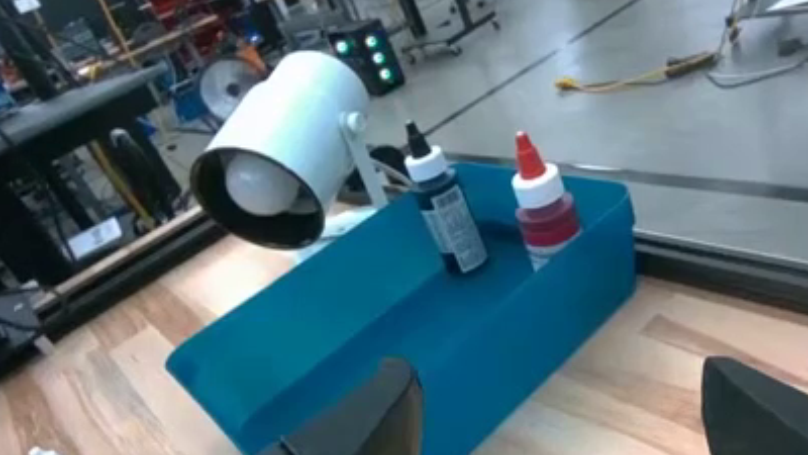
Question: To push the tiny bottle at (443, 203) toward the gripper, which side of it should your hand go on, right or left, as seen from the camera?
Answer: Left

Question: Suppose the picture is rotated 360 degrees. Which side of the gripper would the tiny bottle at (443, 203) then be on, left or right?
Answer: Left

